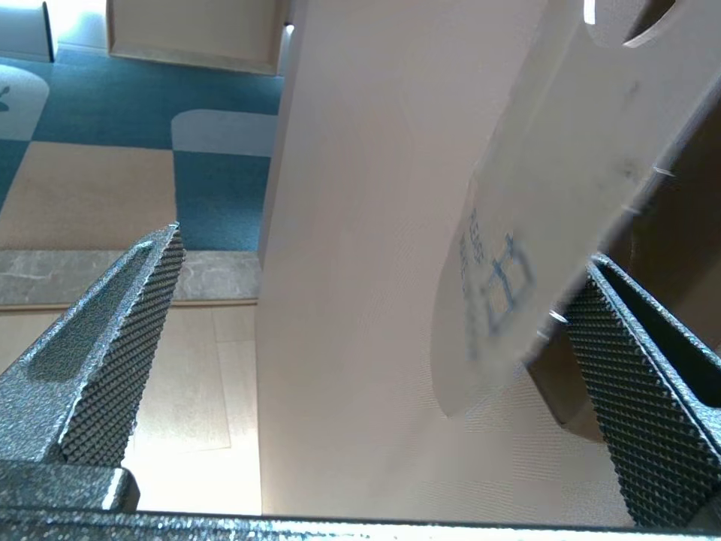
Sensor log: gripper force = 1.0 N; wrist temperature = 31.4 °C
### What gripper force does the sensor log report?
The reported gripper force is 1.0 N.

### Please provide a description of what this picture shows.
Two textured gripper fingers extend on either side of a pale panel and a piece of translucent plastic, with a light wooden floor and a blue and beige patterned surface visible to the left.

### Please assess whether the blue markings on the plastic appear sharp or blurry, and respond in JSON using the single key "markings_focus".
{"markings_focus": "blurry"}

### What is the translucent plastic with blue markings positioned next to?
A large, pale cardboard-like panel

### Estimate the camera's range to the point @ x=538, y=225. Report lengths in cm.
12

